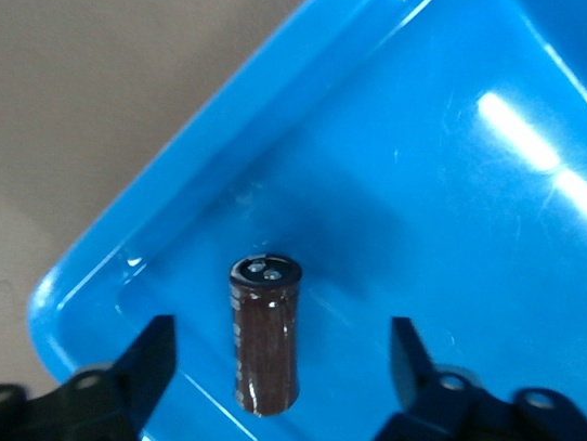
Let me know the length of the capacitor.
My estimate is 6.6cm.

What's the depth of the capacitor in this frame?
The depth is 16.2cm.

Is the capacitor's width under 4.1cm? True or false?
true

